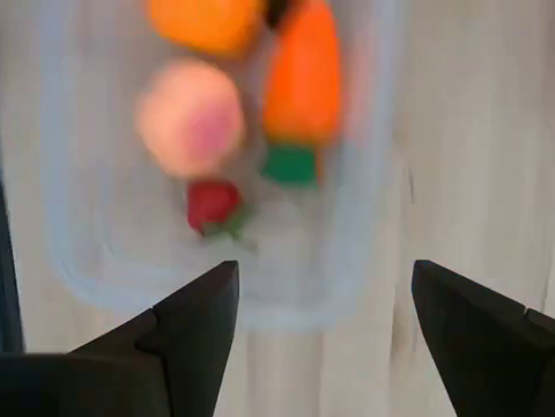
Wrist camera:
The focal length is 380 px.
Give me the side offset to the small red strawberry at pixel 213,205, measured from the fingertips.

Left 5.5 centimeters.

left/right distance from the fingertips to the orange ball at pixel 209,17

Left 4.9 centimeters.

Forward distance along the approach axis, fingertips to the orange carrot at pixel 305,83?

9.0 centimeters.

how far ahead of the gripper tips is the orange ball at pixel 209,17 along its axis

8.8 centimeters.

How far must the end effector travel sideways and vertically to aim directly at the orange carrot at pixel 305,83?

Left 0.7 centimeters, then up 5.0 centimeters.

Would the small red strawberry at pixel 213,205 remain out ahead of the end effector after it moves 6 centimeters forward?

Yes.

